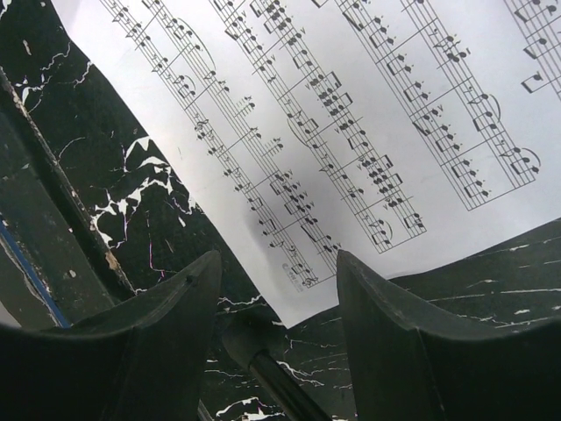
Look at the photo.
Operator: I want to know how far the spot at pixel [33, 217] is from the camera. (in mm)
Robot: ~236 millimetres
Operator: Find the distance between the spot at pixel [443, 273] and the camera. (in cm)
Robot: ~14.9 centimetres
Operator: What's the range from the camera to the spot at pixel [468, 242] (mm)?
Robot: ~141 millimetres
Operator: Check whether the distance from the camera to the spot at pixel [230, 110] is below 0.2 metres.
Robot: yes
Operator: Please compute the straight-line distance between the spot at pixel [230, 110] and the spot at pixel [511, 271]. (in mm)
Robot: ~138 millimetres
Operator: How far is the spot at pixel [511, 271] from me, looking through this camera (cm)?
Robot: ~13.9 centimetres
